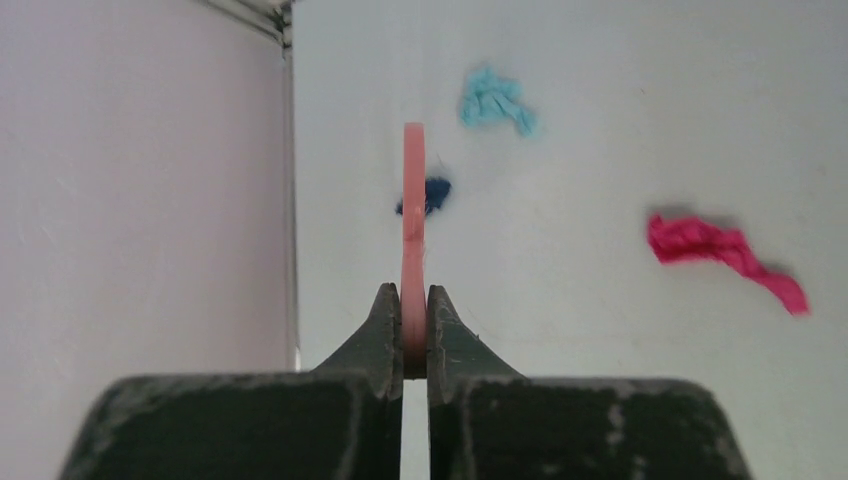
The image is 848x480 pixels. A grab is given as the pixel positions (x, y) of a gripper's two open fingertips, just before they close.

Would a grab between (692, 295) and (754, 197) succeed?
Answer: Yes

